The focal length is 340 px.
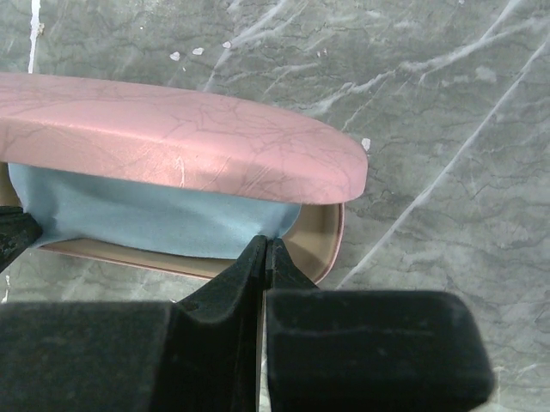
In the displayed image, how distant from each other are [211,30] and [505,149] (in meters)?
0.136

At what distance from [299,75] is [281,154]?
70 mm

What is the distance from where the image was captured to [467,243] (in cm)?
15.0

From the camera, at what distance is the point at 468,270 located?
0.152 metres

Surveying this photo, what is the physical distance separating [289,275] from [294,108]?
82 mm

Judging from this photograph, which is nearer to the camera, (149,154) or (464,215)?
(149,154)

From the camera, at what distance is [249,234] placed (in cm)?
14.8

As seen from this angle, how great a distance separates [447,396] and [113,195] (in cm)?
15.5

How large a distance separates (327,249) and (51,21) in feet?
0.539

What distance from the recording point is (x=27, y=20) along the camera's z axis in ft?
0.510

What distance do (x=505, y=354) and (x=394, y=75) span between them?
0.455 ft

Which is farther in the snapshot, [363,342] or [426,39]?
[426,39]

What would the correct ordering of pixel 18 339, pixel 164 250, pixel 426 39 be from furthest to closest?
1. pixel 164 250
2. pixel 426 39
3. pixel 18 339

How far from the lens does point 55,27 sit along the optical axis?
0.507 ft

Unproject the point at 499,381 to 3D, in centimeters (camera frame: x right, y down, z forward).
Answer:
(10.4, 8.5, 16.0)

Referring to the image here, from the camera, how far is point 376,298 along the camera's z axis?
36 millimetres

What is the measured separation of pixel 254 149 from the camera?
0.088 meters

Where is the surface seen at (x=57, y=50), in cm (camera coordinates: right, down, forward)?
(-10.5, -7.2, 15.7)

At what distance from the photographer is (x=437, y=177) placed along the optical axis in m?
0.146

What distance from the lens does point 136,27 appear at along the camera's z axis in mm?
150

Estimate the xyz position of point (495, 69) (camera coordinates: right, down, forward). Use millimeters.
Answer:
(87, -55, 136)

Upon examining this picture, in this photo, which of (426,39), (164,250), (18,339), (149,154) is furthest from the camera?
(164,250)

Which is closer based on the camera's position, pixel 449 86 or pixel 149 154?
pixel 149 154
